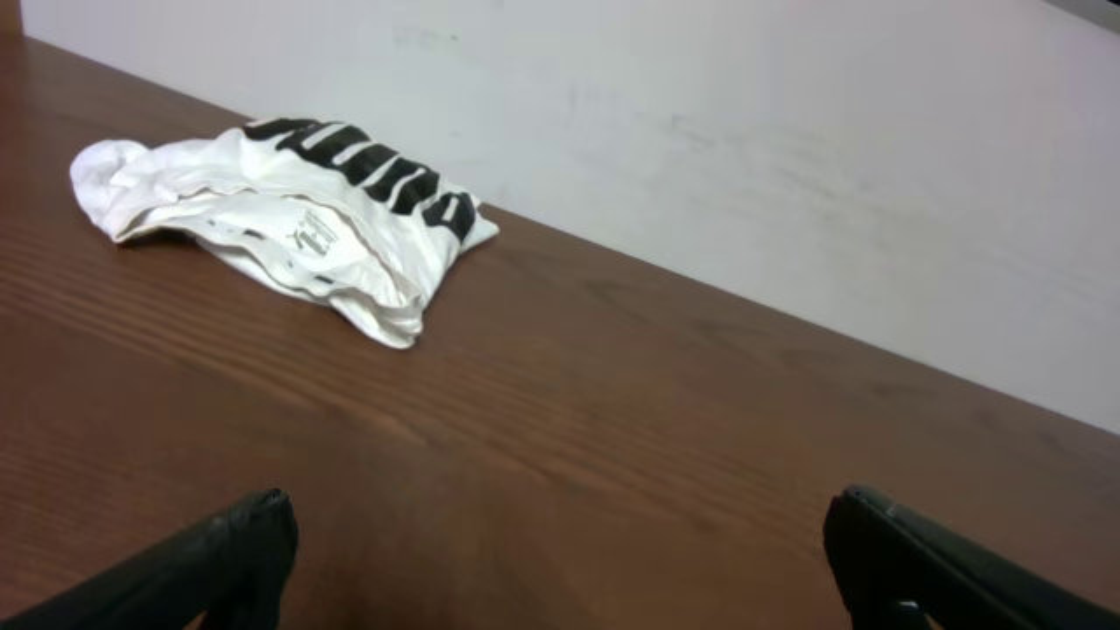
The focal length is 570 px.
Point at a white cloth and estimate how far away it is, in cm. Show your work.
Position in the image: (324, 216)
Edges: (117, 140), (449, 265)
Span in the image = √((449 − 117)² + (265 − 140)²) = 355 px
Real span ≈ 26.5 cm
Distance = focal length × real span / span in the image = 570 × 26.5 / 355 = 42.5 cm
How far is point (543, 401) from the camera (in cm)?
38.3
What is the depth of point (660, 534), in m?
0.32
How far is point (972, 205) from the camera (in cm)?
57.1
